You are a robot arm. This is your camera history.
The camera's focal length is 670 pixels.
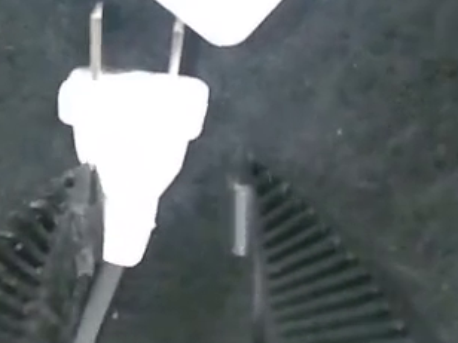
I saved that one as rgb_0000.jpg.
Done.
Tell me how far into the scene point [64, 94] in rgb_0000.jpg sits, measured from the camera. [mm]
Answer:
113
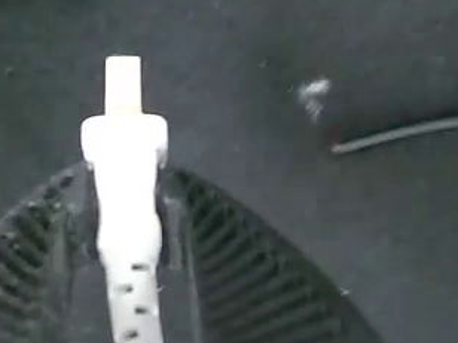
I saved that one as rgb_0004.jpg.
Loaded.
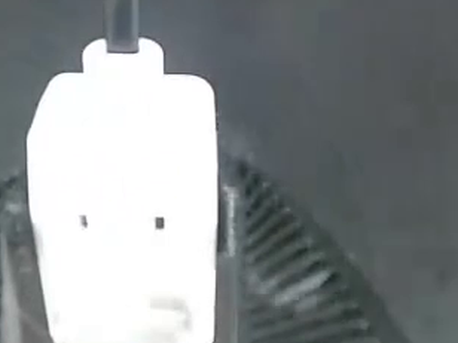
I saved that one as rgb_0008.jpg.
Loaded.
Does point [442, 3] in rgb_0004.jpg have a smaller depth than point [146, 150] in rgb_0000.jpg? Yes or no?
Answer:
No
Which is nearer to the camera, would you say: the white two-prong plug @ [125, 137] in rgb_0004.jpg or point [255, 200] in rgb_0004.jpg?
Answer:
white two-prong plug @ [125, 137] in rgb_0004.jpg
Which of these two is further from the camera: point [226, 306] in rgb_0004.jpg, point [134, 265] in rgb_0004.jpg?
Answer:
point [134, 265] in rgb_0004.jpg
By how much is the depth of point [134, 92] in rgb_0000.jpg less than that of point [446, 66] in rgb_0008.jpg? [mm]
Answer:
68
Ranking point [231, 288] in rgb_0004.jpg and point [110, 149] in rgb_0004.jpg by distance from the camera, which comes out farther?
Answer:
point [110, 149] in rgb_0004.jpg
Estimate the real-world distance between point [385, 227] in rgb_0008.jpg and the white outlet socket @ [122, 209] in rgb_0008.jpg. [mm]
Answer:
113
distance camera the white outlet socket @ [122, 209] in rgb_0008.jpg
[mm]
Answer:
111
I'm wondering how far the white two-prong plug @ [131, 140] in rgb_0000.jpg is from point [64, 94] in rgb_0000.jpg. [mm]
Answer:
14
